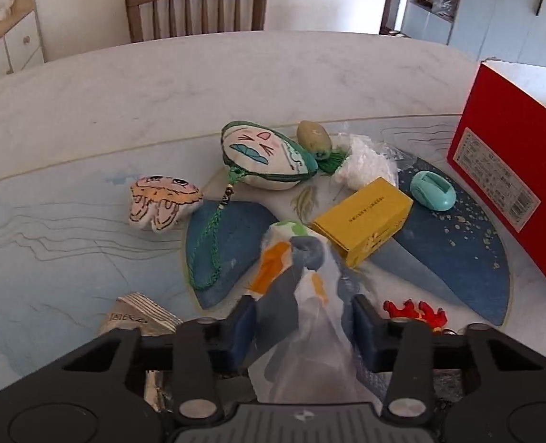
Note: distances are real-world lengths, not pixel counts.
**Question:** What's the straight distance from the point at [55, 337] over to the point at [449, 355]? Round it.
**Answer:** I get 21 centimeters.

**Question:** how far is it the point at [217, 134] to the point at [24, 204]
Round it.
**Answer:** Roughly 19 centimeters.

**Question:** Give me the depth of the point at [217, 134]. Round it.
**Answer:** I'd say 33 centimeters.

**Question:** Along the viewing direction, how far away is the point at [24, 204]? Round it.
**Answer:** 26 centimeters or so.

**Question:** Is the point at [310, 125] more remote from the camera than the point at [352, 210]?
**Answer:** yep

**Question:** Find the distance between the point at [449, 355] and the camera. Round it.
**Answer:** It's roughly 8 centimeters from the lens.

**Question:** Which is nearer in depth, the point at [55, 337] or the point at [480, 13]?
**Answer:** The point at [55, 337] is nearer the lens.

